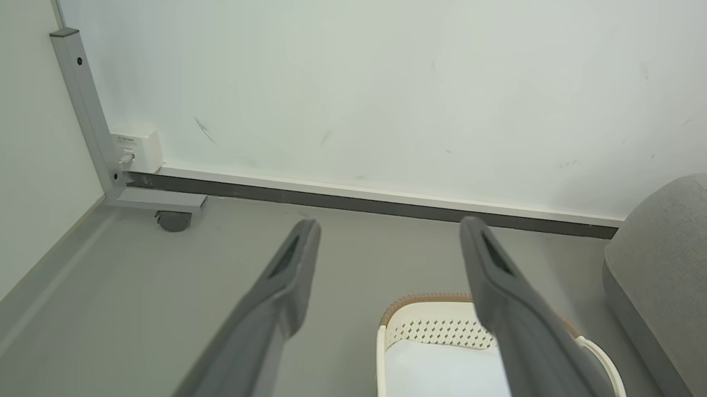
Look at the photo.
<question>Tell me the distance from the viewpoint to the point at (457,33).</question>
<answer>That's 648 millimeters.</answer>
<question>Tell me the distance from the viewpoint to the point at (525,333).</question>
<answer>That's 68 millimeters.</answer>
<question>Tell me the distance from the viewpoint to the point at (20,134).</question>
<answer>That's 520 millimeters.</answer>
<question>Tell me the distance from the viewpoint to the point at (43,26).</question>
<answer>That's 538 millimeters.</answer>
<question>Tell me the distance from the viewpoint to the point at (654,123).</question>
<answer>That's 713 millimeters.</answer>
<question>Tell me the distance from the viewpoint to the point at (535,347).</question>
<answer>That's 65 millimeters.</answer>
